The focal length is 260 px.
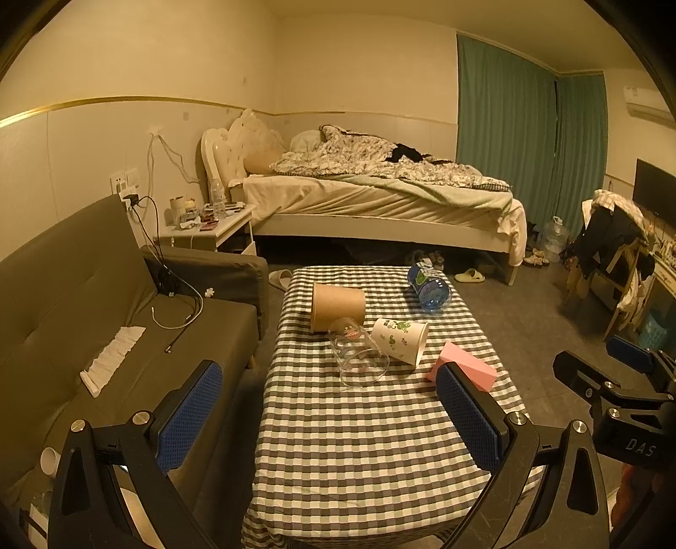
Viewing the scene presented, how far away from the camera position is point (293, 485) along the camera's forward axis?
0.233 metres

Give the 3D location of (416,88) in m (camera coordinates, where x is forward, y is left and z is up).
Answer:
(2.116, -0.976, 2.220)

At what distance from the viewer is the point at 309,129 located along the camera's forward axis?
8.258 feet

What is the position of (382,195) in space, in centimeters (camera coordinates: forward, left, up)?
(141.2, -31.4, 54.2)

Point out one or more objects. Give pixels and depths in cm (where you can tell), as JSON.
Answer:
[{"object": "blue plastic cup", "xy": [428, 285], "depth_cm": 49.2}, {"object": "checked table", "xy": [363, 448], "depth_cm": 27.7}, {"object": "clear glass", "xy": [358, 357]}, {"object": "brown paper cup", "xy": [336, 306], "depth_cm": 41.9}, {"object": "bed", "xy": [380, 203], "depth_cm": 143.7}, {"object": "grey sofa", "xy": [85, 321]}]

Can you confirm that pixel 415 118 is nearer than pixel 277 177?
No

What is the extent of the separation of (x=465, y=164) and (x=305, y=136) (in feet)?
6.389

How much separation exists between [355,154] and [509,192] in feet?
3.771

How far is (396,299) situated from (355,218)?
1.028m

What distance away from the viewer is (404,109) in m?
2.278

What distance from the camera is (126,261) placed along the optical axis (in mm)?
757

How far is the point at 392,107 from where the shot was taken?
7.510 ft

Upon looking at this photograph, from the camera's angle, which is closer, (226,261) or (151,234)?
(226,261)

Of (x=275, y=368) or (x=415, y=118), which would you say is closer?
(x=275, y=368)

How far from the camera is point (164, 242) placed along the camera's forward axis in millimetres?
1065

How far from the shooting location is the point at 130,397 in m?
0.500

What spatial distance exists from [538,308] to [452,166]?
4.375ft

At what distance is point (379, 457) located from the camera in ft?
0.869
